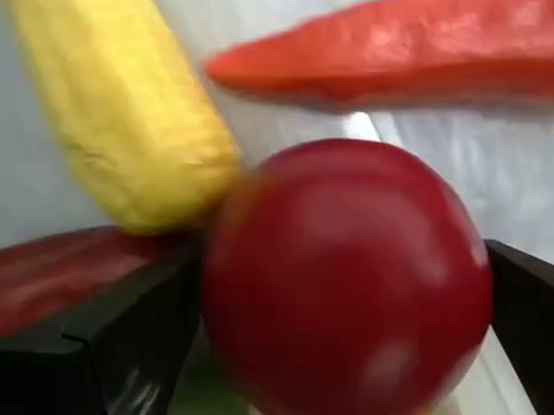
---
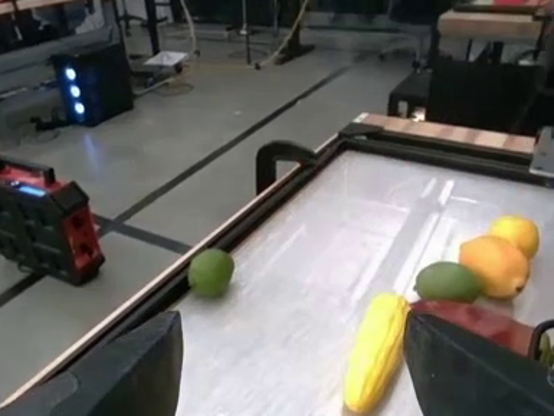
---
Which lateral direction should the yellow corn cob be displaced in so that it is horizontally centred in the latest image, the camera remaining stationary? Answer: left
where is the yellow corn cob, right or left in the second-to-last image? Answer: left
